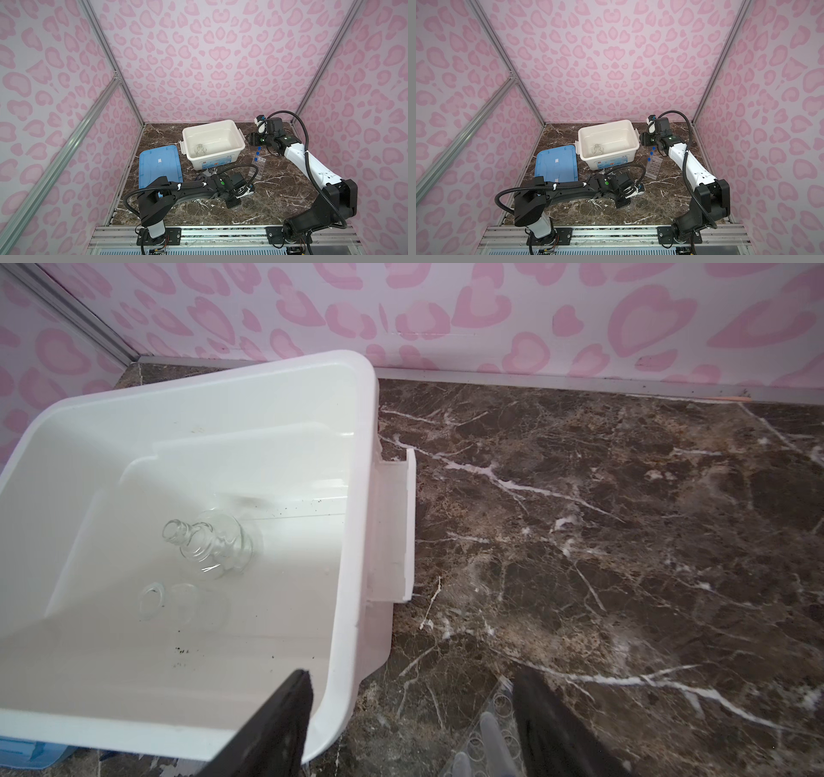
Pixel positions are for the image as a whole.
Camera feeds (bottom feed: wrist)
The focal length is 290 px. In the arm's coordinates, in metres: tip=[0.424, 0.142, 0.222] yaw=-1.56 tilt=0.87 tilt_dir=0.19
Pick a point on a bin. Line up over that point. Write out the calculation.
Bin: at (356, 486)
Where the gripper would land: (450, 658)
Gap right in the image ≈ -0.037 m
Gap up in the image ≈ 0.092 m
Image right, in the arm's axes = (cos(yaw), sin(yaw)) = (cos(-1.56), sin(-1.56)) = (0.011, -1.000)
Image up, in the arm's axes = (-sin(yaw), cos(yaw)) = (1.000, 0.011)
Move = gap right × image right + gap up × image up = -0.037 × (0.011, -1.000) + 0.092 × (1.000, 0.011) = (0.092, 0.038) m
Target = tip + move = (0.424, 0.142) + (0.092, 0.038) = (0.516, 0.180) m
Distance to move = √(0.092² + 0.038²) = 0.100 m
Lined up before the move (within 0.02 m)? 0.100 ≥ 0.02, so no
